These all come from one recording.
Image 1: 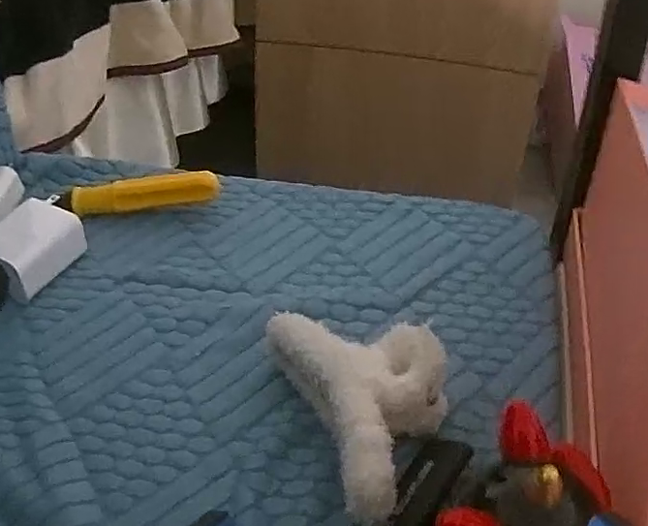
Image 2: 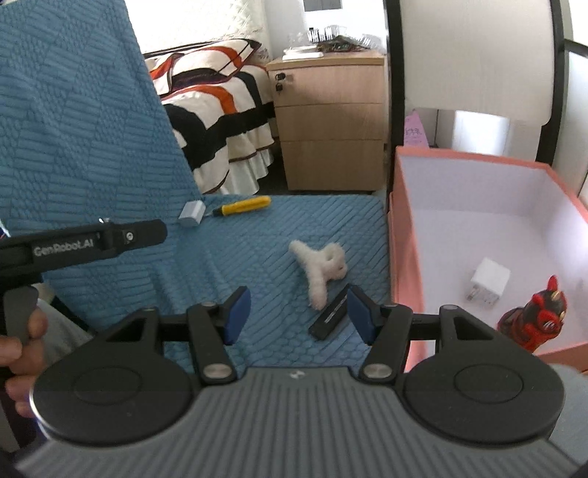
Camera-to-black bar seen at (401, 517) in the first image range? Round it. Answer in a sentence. The estimated depth of the black bar seen at (401, 517) in the first image from the camera is 10 inches.
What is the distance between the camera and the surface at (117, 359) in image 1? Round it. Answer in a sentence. From the lens, the surface at (117, 359) in image 1 is about 14 inches away.
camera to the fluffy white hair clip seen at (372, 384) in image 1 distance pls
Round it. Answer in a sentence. Relative to the camera, the fluffy white hair clip seen at (372, 384) in image 1 sits at a depth of 11 inches.
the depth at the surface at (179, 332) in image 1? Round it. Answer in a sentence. The surface at (179, 332) in image 1 lies at roughly 14 inches from the camera.
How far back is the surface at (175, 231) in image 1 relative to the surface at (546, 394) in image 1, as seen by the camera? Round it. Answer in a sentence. The extra depth of the surface at (175, 231) in image 1 over the surface at (546, 394) in image 1 is 4 inches.
